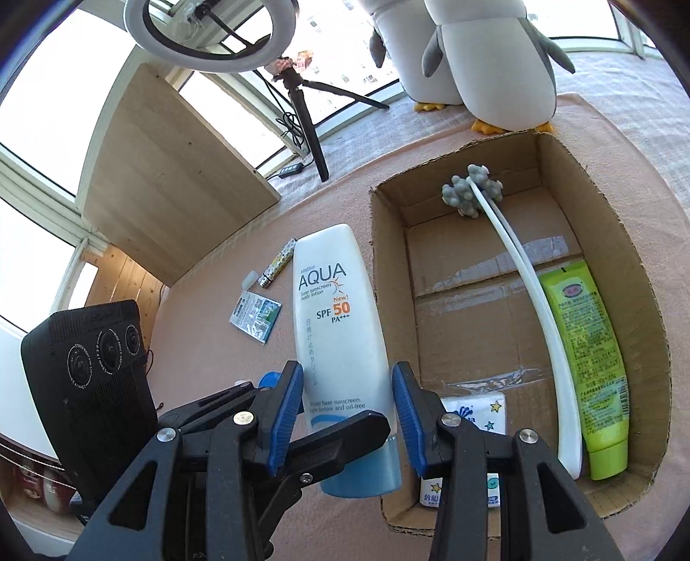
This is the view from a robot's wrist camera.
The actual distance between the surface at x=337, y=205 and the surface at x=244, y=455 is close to 13.2 in.
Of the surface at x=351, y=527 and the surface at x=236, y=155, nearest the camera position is the surface at x=351, y=527.
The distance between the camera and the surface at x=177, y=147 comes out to 14.2 in.
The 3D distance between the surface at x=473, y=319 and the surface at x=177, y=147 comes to 21.1 in.
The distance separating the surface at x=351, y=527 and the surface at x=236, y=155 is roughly 21.4 in.
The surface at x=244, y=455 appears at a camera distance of 2.5 in.
